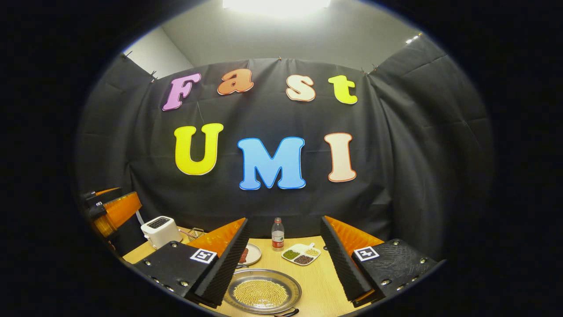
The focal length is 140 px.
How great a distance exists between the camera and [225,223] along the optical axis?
27.05 inches

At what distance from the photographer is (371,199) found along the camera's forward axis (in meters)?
0.711

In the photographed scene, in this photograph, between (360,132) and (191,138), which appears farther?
(360,132)

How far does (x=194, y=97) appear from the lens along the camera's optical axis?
26.39 inches

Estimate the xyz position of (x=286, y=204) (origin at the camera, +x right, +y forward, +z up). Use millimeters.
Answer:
(24, 715, -256)

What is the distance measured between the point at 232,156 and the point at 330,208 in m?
0.622

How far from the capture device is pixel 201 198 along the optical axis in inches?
26.26

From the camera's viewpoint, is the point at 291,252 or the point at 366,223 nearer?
the point at 291,252

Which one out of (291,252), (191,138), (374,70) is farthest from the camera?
(374,70)

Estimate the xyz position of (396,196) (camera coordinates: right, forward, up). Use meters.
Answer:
(0.665, 0.596, -0.226)

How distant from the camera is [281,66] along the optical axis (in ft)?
2.455

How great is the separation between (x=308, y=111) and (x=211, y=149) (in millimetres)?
585

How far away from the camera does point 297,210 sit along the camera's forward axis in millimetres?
717

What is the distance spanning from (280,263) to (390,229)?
69.6 cm

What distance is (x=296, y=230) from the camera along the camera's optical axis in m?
0.713

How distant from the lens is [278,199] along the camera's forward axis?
2.339 ft

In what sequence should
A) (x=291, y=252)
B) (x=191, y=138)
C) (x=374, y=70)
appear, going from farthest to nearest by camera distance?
(x=374, y=70)
(x=191, y=138)
(x=291, y=252)

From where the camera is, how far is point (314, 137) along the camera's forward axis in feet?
2.427

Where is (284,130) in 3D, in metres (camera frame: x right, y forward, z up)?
(0.010, 0.728, 0.185)

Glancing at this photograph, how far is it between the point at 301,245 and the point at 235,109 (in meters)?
0.896

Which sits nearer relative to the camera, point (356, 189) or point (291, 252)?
point (291, 252)

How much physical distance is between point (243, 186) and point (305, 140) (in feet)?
1.393

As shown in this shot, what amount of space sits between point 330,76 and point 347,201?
3.121 feet
